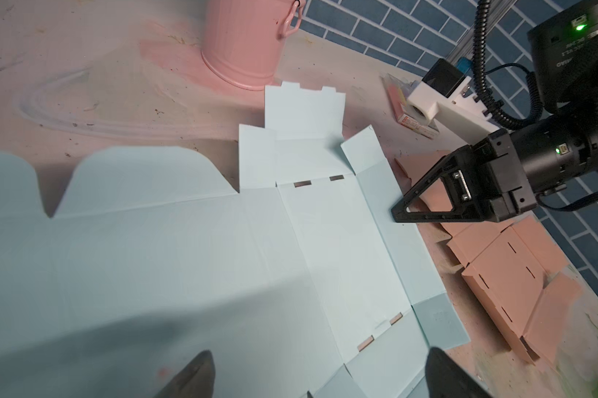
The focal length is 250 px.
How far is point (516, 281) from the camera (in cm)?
38.5
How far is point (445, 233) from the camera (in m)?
0.358
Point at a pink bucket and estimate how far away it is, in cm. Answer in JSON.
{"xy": [253, 6], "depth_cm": 24.8}
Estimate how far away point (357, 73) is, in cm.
51.2
